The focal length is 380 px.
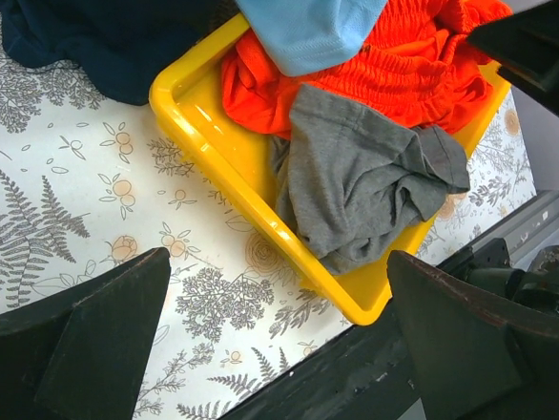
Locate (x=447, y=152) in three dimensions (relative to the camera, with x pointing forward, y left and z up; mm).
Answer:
(350, -158, 54)

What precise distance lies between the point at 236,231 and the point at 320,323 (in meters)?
0.124

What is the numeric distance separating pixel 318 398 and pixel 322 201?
0.643 feet

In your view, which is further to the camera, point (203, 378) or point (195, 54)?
point (203, 378)

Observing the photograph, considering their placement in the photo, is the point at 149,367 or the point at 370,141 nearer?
the point at 149,367

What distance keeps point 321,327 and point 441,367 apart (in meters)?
0.262

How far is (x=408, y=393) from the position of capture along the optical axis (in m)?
0.410

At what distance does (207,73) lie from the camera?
0.990 ft

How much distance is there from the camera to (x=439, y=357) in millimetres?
104

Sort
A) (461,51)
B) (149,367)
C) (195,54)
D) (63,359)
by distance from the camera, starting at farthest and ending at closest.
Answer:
(461,51) > (149,367) > (195,54) > (63,359)

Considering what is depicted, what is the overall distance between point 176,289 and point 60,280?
3.13 inches

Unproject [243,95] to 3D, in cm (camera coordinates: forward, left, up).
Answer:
(29.9, 2.8, 9.1)

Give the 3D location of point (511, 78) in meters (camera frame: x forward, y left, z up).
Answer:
(0.331, -0.208, 0.117)

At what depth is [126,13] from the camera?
0.205m

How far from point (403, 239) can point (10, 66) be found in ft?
1.080

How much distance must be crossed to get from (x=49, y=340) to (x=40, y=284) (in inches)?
7.96

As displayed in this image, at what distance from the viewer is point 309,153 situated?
0.959ft

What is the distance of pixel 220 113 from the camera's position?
1.026ft

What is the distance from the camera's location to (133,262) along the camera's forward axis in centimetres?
12.9

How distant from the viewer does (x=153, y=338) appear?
134 mm

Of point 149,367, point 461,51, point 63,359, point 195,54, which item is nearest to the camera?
point 63,359

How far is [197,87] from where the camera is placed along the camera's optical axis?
0.300m

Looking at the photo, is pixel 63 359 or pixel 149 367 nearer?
pixel 63 359
